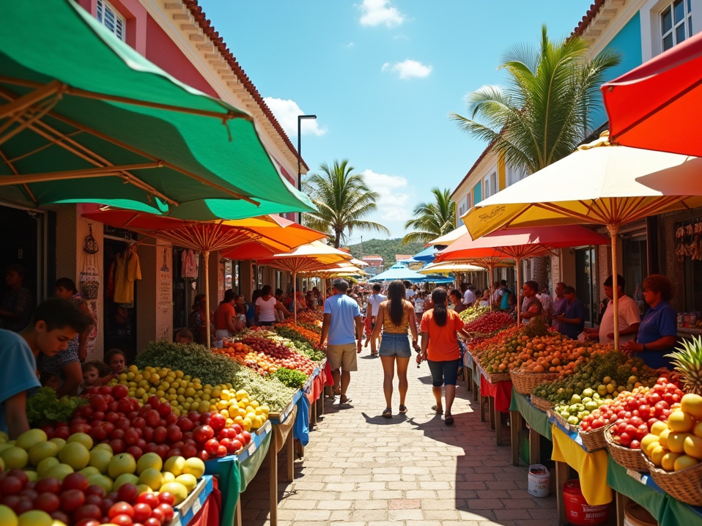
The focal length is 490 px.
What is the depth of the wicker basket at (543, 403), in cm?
471.1
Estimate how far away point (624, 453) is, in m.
3.148
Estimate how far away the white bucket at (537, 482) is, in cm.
498.0
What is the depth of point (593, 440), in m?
3.580
